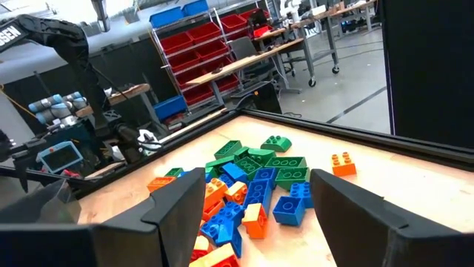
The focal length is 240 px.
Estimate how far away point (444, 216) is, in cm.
25.1
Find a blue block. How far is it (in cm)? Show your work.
Pixel: (289, 211)
Edge pixels: (275, 208), (304, 213)
Apparent size = sqrt((304 - 275)^2 + (213 - 208)^2) = 29 px
Physical size ≈ 3.8 cm
Distance from the camera = focal length * physical size / apparent size = 240 * 3.8 / 29 = 31.4 cm
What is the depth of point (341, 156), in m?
0.376
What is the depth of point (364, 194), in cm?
7.9
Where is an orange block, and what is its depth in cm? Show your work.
Pixel: (343, 164)
Edge pixels: (332, 167), (353, 162)
Apparent size = sqrt((353 - 332)^2 + (167 - 162)^2) = 22 px
Physical size ≈ 3.0 cm
Distance from the camera = focal length * physical size / apparent size = 240 * 3.0 / 22 = 32.7 cm
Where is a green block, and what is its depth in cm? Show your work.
Pixel: (277, 143)
Edge pixels: (265, 141), (290, 146)
Apparent size = sqrt((290 - 265)^2 + (146 - 141)^2) = 25 px
Physical size ≈ 5.4 cm
Distance from the camera = focal length * physical size / apparent size = 240 * 5.4 / 25 = 51.8 cm
